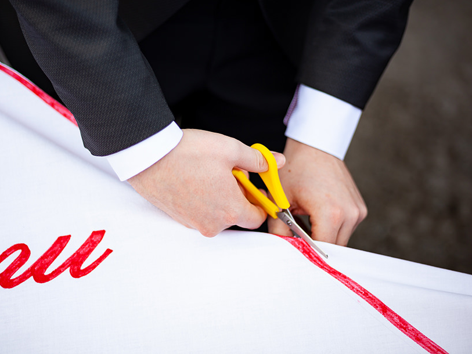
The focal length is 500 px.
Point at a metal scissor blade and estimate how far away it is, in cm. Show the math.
Pixel: (298, 230)
Endpoints: (280, 212), (326, 257)
Size in the image = √((326 - 280)² + (257 - 212)²) = 64 px
Actual size ≈ 6.7 cm
Depth = focal length · actual size / size in the image = 500 · 6.7 / 64 = 52.3 cm
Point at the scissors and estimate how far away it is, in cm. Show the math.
Pixel: (275, 194)
Endpoints: (251, 146), (325, 257)
Size in the image = √((325 - 251)² + (257 - 146)²) = 133 px
Actual size ≈ 13.6 cm
Depth = focal length · actual size / size in the image = 500 · 13.6 / 133 = 51.1 cm
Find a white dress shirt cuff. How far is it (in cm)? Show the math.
Pixel: (145, 152)
Endpoints: (114, 170), (182, 130)
Size in the image = √((182 - 114)² + (170 - 130)²) = 79 px
Actual size ≈ 7.1 cm
Depth = focal length · actual size / size in the image = 500 · 7.1 / 79 = 44.9 cm
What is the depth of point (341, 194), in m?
0.556
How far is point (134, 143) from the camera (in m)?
0.446
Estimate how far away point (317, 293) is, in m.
0.460
